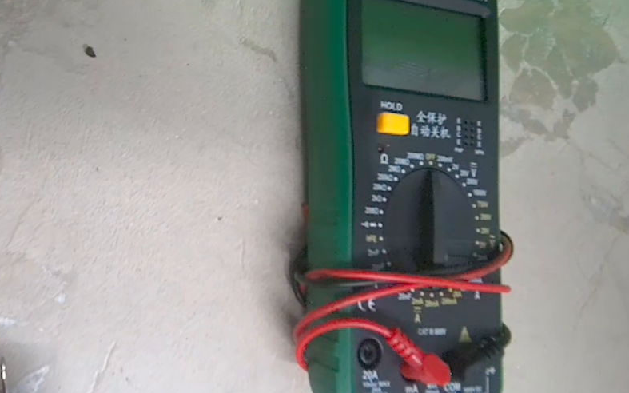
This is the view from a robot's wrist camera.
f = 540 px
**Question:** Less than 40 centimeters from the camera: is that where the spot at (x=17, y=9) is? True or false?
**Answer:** true

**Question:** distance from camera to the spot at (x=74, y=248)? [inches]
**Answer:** 7.3 inches

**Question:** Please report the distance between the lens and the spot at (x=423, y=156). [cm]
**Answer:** 22.9 centimeters

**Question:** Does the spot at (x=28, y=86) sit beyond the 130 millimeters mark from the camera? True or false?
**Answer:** true

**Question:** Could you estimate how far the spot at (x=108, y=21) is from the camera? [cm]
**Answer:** 18.7 centimeters

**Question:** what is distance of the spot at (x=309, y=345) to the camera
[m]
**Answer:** 0.222 meters

